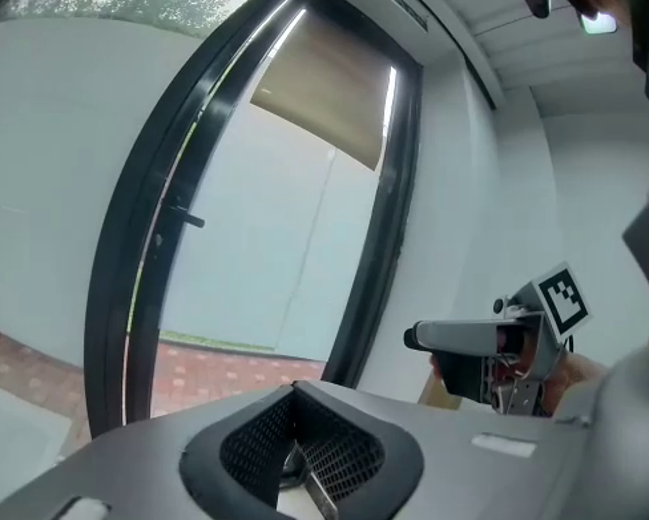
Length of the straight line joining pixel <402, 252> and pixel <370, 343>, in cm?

Roughly 41.2 centimeters

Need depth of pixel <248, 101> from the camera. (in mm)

Roughly 557 millimeters

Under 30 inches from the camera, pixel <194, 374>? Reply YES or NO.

NO

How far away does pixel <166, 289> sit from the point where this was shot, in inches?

Roughly 18.2 inches

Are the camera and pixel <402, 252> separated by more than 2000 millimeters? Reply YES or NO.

NO

